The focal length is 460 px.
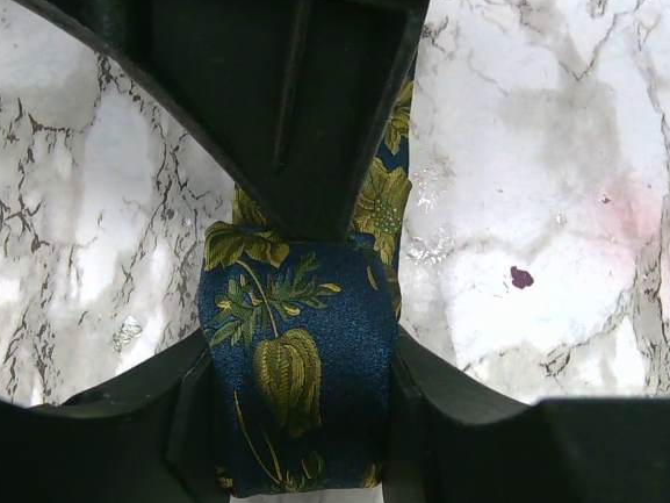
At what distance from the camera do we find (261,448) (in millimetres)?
85

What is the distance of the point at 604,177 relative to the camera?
18.4 centimetres

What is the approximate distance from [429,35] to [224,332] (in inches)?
5.79

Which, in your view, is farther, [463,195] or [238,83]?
[463,195]

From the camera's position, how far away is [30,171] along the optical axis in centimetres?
15.4

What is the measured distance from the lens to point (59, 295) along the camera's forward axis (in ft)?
0.487

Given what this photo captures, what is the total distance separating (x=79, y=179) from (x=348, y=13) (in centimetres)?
11.2

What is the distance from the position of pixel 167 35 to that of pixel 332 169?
0.159 ft

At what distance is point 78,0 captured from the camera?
87mm

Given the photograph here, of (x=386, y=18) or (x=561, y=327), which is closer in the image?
(x=386, y=18)

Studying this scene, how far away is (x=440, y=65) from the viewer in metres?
0.183

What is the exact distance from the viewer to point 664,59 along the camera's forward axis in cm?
19.8

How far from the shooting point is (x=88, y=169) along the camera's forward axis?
0.157m

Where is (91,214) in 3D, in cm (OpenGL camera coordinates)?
(-8.4, 1.3, -15.4)

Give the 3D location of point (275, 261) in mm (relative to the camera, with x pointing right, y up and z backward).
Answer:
(-15, -3, -113)

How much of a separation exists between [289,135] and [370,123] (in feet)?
0.066

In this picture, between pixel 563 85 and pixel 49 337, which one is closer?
pixel 49 337

